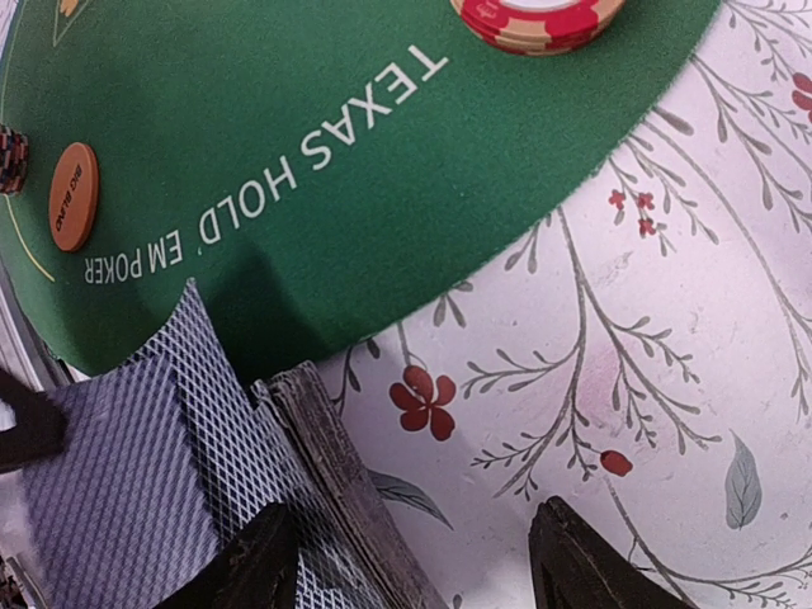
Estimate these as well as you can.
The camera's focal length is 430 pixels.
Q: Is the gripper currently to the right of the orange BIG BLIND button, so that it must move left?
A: yes
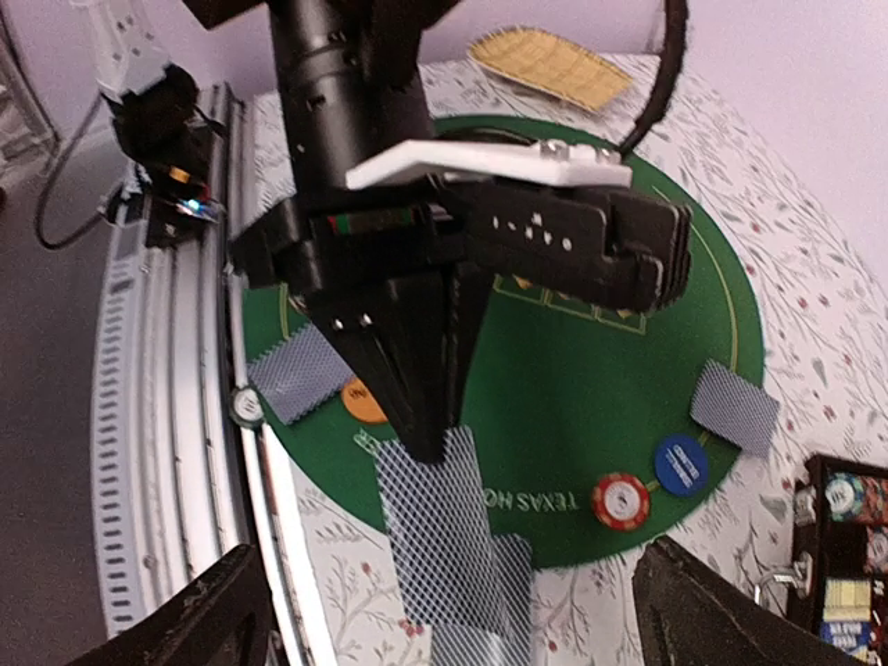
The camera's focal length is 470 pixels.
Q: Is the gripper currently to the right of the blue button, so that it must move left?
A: no
